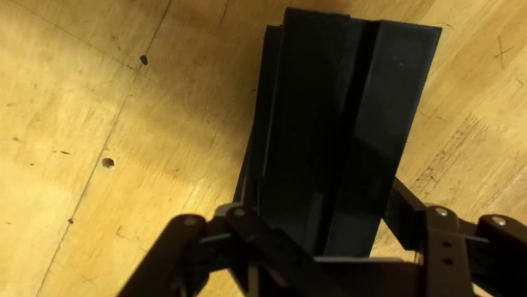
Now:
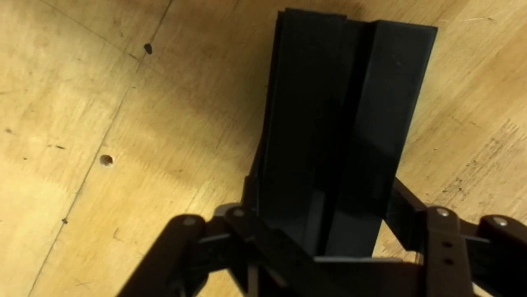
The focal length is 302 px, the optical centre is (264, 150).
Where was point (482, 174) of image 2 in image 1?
[450, 163]
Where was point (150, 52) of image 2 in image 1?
[145, 63]
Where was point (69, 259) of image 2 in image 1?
[76, 257]
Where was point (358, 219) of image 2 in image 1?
moved
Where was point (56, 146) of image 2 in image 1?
[61, 151]
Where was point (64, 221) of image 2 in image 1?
[70, 221]
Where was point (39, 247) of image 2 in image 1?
[47, 247]
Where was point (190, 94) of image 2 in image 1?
[183, 100]
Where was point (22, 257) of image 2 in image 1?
[30, 257]
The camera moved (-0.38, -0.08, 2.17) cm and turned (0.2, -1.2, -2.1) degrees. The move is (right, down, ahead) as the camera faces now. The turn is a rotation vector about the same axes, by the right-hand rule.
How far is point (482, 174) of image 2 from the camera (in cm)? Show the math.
Match in image 1: (450, 163)
Lens distortion: small
Without the rotation = (450, 163) rotated by (-0.2, 1.2, 2.1) degrees = (458, 171)
Shift in x = 458 − 482 = -24 px
Pixels from centre = 458 − 264 = 194 px
Depth = (focal length × move right − pixels from centre × move ahead) / shift = (302 × (-0.38) − 194 × 2.17) / (-24) = (-114.76 − 420.98) / (-24) = -535.74 / (-24) = 22.3 cm
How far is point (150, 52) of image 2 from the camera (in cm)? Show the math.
Match in image 1: (145, 63)
Lens distortion: small
Without the rotation = (145, 63) rotated by (-0.2, 1.2, 2.1) degrees = (156, 61)
Shift in y = 61 − 52 = 9 px, too small to triangulate
Depth by eye ≈ 19.9 cm
